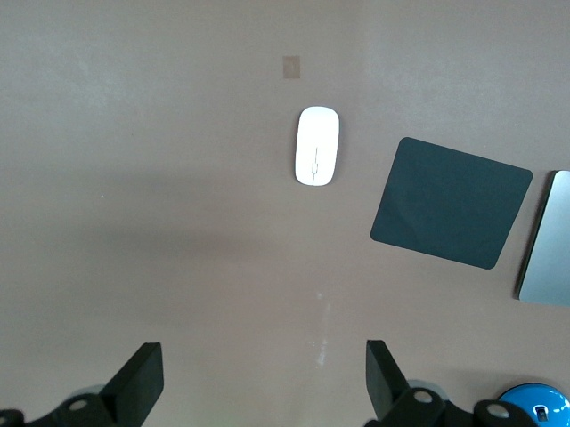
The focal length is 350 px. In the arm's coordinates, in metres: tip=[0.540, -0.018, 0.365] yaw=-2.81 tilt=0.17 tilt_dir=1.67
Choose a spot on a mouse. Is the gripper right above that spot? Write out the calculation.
Mouse: at (317, 133)
Going straight down, the gripper lands at: (290, 196)
Gap right in the image ≈ 0.041 m
Gap up in the image ≈ 0.093 m
Image right, in the arm's axes = (cos(yaw), sin(yaw)) = (cos(-2.81), sin(-2.81)) = (-0.946, -0.326)
Image up, in the arm's axes = (-sin(yaw), cos(yaw)) = (0.326, -0.946)
Move = gap right × image right + gap up × image up = 0.041 × (-0.946, -0.326) + 0.093 × (0.326, -0.946) = (-0.008, -0.101) m
Target = tip + move = (0.540, -0.018) + (-0.008, -0.101) = (0.532, -0.119) m
Distance to move = √((-0.008)² + (-0.101)²) = 0.101 m
Lined up (within 0.02 m)? 0.101 ≥ 0.02, so no
